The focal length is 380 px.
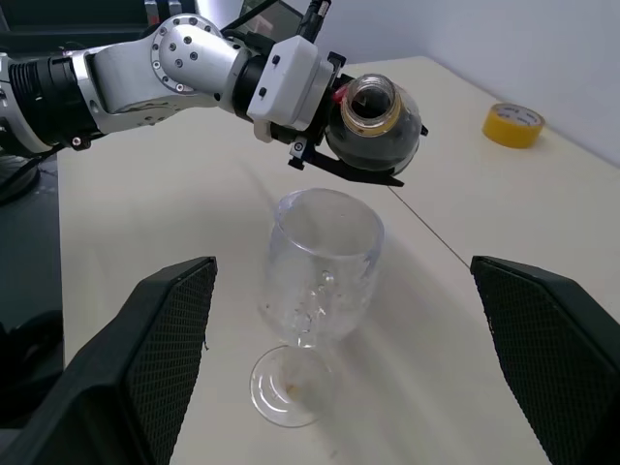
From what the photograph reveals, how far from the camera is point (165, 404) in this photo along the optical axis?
6.8 centimetres

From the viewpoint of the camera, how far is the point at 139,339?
0.062 metres

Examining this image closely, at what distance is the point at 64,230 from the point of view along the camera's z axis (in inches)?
16.09

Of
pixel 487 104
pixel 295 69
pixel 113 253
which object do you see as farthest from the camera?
pixel 487 104

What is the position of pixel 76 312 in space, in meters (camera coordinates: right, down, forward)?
(-0.206, 0.074, 0.342)

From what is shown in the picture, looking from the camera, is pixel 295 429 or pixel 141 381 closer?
pixel 141 381

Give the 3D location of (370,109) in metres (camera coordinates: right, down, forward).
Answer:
(0.038, -0.070, 0.224)

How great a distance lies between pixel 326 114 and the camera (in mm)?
250

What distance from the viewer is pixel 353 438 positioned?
285 mm

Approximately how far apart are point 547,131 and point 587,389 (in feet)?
2.391

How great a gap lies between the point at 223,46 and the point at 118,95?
0.274 ft

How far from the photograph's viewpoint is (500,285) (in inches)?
3.52

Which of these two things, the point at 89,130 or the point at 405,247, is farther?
the point at 405,247

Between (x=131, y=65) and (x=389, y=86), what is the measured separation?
0.589 feet

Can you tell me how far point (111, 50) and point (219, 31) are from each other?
0.077m

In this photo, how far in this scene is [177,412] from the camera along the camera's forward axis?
7.4cm

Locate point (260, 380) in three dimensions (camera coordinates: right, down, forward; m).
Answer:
(-0.037, 0.122, 0.310)

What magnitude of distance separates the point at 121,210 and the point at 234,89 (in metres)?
0.249

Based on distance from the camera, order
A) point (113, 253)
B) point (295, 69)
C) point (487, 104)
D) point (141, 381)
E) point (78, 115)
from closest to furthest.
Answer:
point (141, 381), point (295, 69), point (78, 115), point (113, 253), point (487, 104)

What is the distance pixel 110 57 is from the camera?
26.6 centimetres

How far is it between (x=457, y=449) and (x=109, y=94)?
36.3 centimetres

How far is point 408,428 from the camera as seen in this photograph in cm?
29.3

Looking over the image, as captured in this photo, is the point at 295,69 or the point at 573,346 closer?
the point at 573,346
